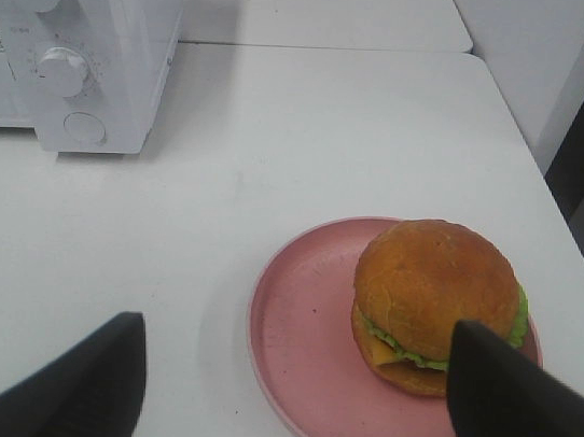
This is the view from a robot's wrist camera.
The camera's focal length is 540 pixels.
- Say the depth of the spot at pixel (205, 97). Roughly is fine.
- About 61 cm.
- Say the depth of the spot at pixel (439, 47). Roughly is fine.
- About 70 cm.
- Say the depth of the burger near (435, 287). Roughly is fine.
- About 30 cm.
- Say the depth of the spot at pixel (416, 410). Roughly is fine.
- About 36 cm.
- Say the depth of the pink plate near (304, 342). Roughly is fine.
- About 39 cm.
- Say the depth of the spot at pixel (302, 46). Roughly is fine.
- About 70 cm.
